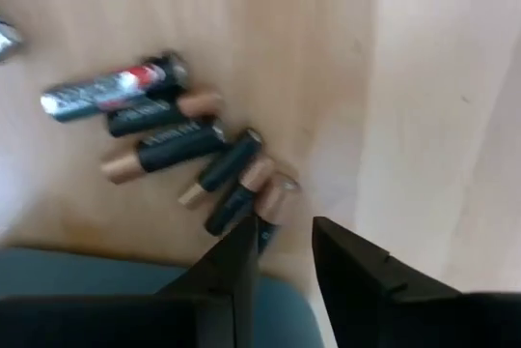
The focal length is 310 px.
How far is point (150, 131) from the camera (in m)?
0.12
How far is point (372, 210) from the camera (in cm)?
13.3
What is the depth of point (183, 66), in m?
0.10
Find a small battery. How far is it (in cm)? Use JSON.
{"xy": [115, 91], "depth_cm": 10.3}
